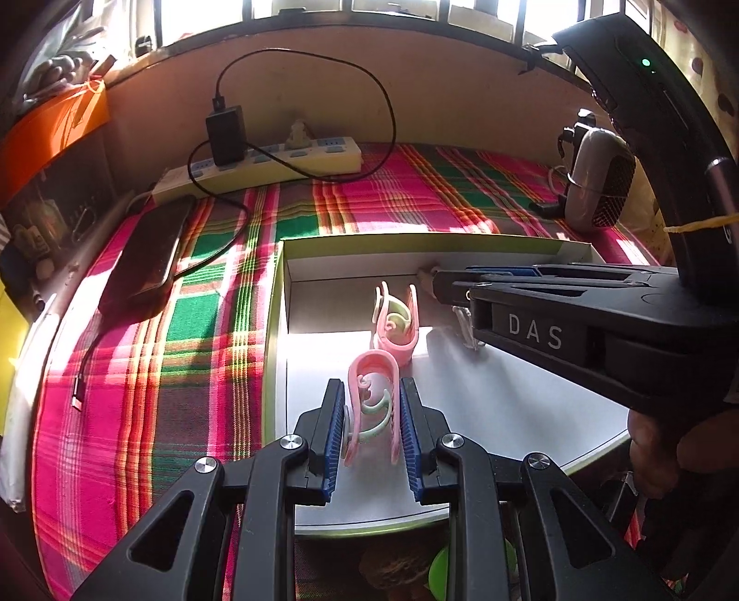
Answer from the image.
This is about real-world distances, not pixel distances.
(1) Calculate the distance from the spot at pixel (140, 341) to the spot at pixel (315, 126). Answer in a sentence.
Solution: The vector from the spot at pixel (140, 341) to the spot at pixel (315, 126) has a length of 14.4 in.
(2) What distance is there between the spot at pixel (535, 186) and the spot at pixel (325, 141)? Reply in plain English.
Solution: Straight-line distance, the spot at pixel (535, 186) to the spot at pixel (325, 141): 12.0 in.
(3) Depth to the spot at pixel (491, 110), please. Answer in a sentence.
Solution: The depth of the spot at pixel (491, 110) is 13.9 in.
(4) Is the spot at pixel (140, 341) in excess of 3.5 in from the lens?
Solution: Yep.
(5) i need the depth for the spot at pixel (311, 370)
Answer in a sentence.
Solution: The z-distance from the camera to the spot at pixel (311, 370) is 5.7 in.
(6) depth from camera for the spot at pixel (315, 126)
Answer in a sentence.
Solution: The distance between the camera and the spot at pixel (315, 126) comes out to 13.7 in.
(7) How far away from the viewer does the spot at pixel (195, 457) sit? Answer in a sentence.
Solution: In camera coordinates, the spot at pixel (195, 457) has a depth of 4.3 in.
